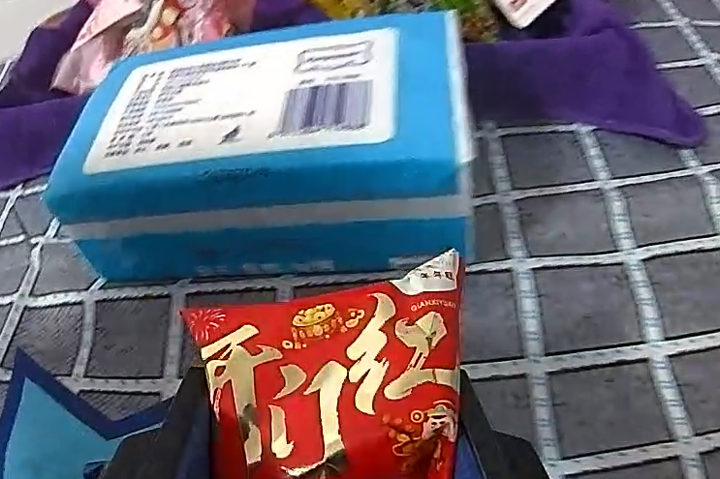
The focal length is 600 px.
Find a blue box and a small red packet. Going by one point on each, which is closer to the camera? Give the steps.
Blue box: pixel (312, 148), depth ≈ 18.5 cm
Small red packet: pixel (333, 393), depth ≈ 10.1 cm
Depths: 10.1 < 18.5
Closer: small red packet
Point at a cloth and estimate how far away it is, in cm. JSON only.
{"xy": [576, 65], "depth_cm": 23.4}
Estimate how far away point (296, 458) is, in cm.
9.6
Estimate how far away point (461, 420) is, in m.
0.096
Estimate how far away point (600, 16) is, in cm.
24.0
